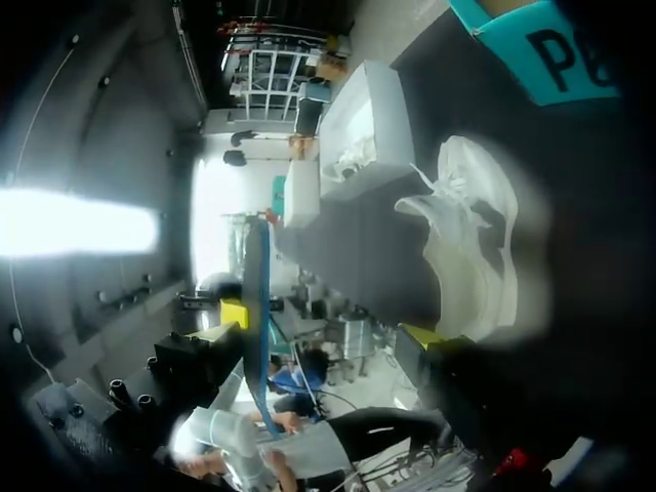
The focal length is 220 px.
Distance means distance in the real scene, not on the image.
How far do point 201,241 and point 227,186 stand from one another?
49.96 inches

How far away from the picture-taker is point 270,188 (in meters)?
4.27

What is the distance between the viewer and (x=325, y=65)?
7.218 ft

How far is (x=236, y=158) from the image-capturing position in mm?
4026

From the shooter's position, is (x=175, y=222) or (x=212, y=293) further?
(x=175, y=222)

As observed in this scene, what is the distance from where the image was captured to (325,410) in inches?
146.84

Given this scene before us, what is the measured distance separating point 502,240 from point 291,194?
1.05 meters

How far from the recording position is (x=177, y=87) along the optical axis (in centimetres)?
251.2

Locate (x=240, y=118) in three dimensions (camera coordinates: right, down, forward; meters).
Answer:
(-1.837, -2.921, 4.032)

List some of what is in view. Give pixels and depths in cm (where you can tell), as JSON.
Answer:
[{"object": "shoe", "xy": [472, 247], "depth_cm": 19.1}, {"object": "insole", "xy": [257, 309]}]

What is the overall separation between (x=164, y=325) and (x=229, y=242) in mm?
3146

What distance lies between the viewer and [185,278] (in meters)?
3.95

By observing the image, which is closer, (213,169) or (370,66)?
(370,66)

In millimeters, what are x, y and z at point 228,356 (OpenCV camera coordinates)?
(-45, 53, 89)

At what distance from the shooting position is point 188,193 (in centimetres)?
388.4

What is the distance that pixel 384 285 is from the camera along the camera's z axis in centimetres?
53.8

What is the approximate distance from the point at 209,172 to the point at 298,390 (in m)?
4.32

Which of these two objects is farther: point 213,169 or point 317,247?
point 213,169
